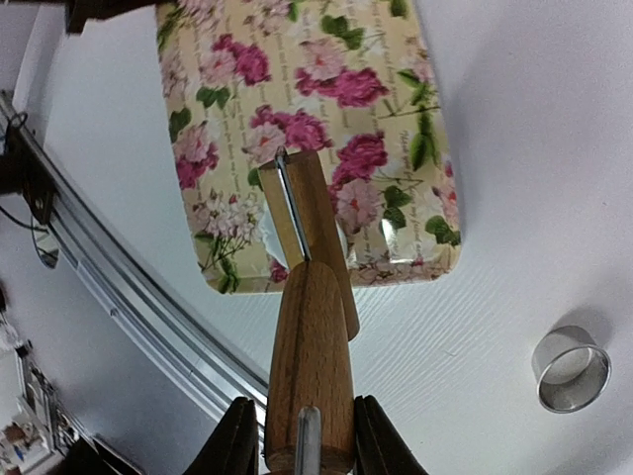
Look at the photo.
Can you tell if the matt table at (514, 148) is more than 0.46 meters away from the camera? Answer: No
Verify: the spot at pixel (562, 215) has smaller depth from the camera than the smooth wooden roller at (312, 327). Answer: No
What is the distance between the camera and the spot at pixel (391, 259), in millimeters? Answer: 241 millimeters
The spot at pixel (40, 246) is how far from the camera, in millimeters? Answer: 424 millimeters
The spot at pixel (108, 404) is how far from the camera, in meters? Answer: 0.449 meters
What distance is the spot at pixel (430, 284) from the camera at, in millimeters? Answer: 236 millimeters
